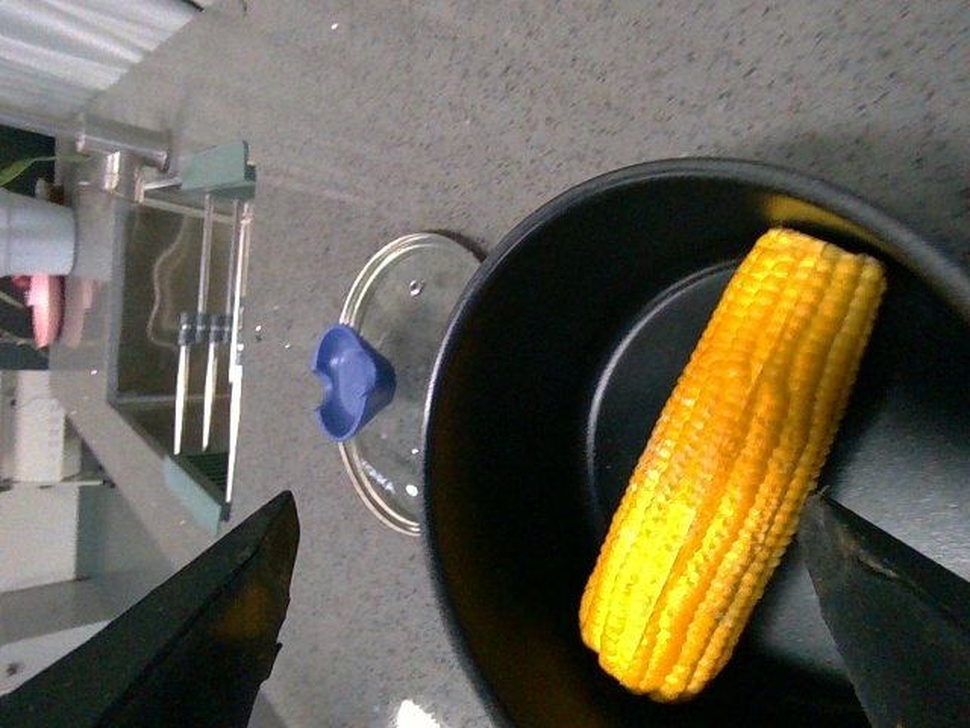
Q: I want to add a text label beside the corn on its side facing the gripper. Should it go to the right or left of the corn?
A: Left.
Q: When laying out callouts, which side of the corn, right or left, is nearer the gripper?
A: Left.
